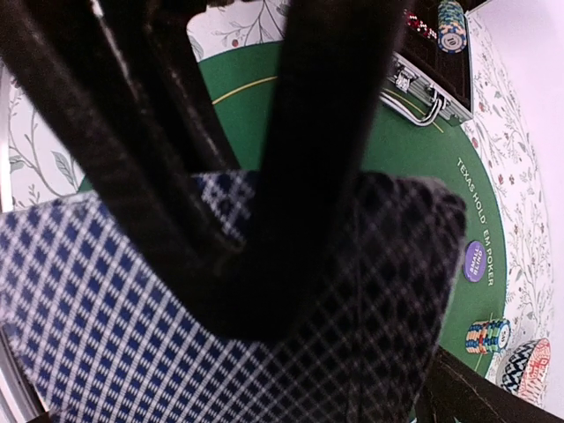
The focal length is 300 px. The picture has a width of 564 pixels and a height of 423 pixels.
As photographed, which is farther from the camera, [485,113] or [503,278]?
[485,113]

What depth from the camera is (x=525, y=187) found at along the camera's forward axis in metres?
0.375

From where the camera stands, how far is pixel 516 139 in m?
0.382

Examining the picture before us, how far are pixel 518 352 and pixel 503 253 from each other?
0.141m

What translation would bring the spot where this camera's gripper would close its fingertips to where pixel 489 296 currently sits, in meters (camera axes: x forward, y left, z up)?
(0.210, -0.256, -0.056)

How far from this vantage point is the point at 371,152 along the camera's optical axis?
25.2 cm

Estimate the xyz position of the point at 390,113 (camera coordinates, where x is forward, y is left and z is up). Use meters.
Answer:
(0.268, -0.104, 0.093)

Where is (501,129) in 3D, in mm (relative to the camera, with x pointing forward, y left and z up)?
(363, -333, 123)

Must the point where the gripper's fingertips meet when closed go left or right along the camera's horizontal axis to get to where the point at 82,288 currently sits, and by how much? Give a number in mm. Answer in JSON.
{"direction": "left", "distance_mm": 33}

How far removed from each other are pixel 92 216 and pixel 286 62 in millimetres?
36

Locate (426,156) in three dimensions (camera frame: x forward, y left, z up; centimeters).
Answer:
(27.9, -14.5, 5.4)

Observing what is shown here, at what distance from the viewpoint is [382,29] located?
0.79 inches

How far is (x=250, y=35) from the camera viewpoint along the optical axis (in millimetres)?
226

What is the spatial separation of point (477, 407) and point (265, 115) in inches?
8.50

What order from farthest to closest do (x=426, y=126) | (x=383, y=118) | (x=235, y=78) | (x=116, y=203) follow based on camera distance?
(x=426, y=126), (x=383, y=118), (x=235, y=78), (x=116, y=203)

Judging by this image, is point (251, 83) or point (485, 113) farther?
point (485, 113)

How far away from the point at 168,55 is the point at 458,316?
347mm

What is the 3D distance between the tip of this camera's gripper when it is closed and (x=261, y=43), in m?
0.236

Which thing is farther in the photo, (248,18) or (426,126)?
(426,126)

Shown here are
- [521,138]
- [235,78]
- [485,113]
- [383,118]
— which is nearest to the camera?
[235,78]

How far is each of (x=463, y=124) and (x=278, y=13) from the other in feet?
0.843

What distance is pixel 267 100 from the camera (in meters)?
0.223

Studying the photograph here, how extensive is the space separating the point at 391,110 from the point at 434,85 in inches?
2.12

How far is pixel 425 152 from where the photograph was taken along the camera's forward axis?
0.917 feet

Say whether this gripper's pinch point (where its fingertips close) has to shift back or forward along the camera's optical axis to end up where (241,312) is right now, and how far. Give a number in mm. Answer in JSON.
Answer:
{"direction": "back", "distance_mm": 52}

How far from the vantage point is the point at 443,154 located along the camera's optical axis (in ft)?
0.955

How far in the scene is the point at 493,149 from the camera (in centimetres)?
34.3
